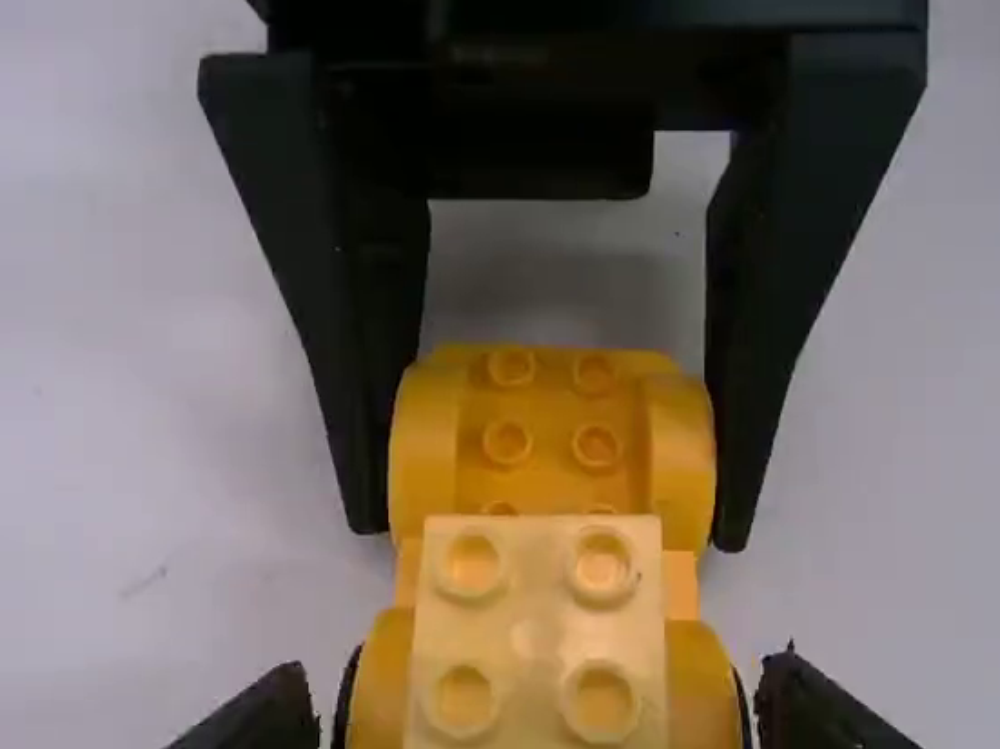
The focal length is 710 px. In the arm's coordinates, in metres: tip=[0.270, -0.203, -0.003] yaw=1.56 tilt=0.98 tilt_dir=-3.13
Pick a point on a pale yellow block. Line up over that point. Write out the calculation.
Pale yellow block: pixel (536, 697)
Spot straight below the gripper: (538, 699)
Gap right in the image ≈ 0.000 m
Gap up in the image ≈ 0.000 m
Image right, in the arm's axes = (cos(yaw), sin(yaw)) = (cos(1.56), sin(1.56)) = (0.011, 1.000)
Image up, in the arm's axes = (-sin(yaw), cos(yaw)) = (-1.000, 0.011)
Move = gap right * image right + gap up * image up = 0.000 * (0.011, 1.000) + 0.000 * (-1.000, 0.011) = (0.000, 0.000) m
New position = tip + move = (0.270, -0.203) + (0.000, 0.000) = (0.270, -0.203) m
Distance to move = sqrt(0.000^2 + 0.000^2) = 0.000 m
Lined up before the move (within 0.02 m)? 0.000 < 0.02, so yes
